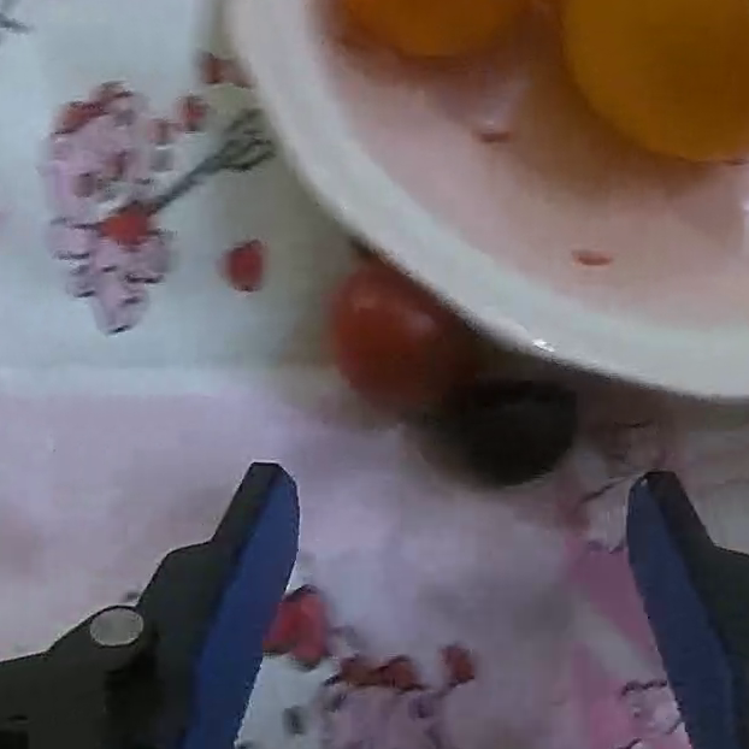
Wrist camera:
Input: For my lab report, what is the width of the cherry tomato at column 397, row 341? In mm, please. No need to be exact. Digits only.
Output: 27
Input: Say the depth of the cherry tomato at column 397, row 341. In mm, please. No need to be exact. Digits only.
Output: 128
